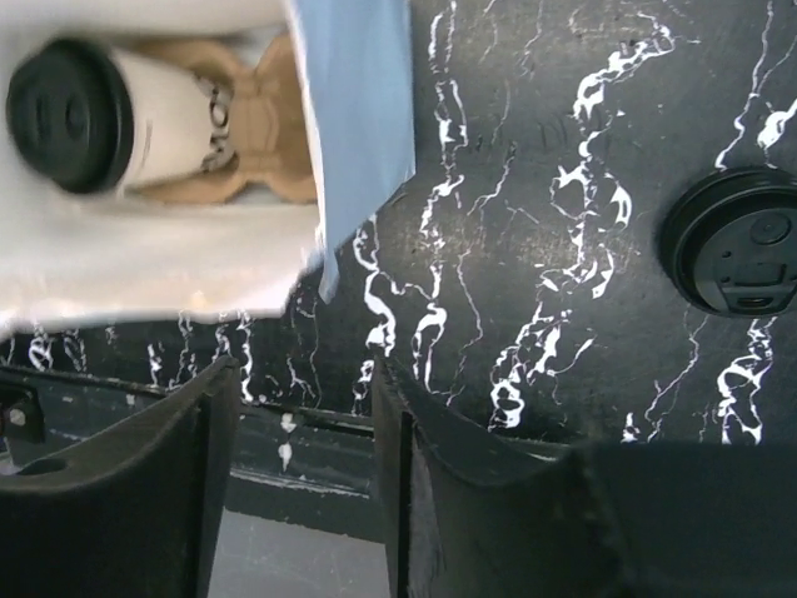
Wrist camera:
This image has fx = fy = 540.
The black lid at (756, 229) on the left side of the tool?
no

What distance along the pointing axis separates the jaws from the black lid at (756, 229) in inches? Leave out the unit.
5.7

